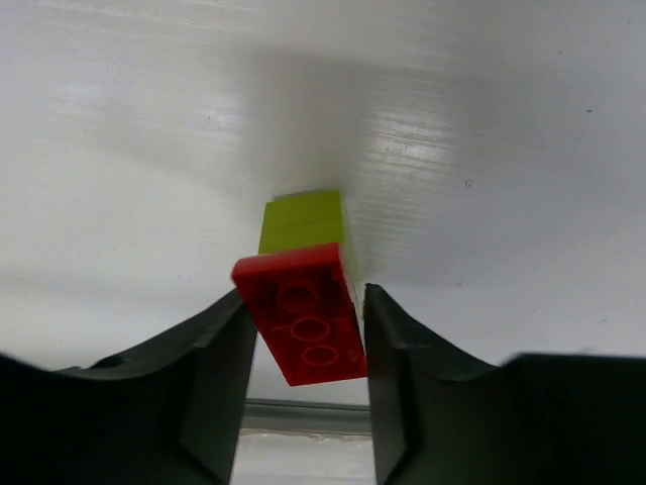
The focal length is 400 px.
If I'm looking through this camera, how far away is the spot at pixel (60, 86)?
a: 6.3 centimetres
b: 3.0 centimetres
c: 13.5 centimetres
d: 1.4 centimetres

c

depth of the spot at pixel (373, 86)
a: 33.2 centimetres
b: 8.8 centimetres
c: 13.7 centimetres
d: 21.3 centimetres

c

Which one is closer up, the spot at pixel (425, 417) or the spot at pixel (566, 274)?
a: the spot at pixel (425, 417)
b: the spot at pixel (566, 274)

a

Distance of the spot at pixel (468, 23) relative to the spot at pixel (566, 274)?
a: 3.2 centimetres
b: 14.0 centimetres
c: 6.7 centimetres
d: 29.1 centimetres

b

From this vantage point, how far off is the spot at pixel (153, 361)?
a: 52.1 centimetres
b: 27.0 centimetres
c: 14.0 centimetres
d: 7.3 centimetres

d

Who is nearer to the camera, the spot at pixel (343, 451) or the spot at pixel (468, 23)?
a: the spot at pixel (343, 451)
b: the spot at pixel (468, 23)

b

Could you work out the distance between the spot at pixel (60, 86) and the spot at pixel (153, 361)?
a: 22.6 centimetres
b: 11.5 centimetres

b

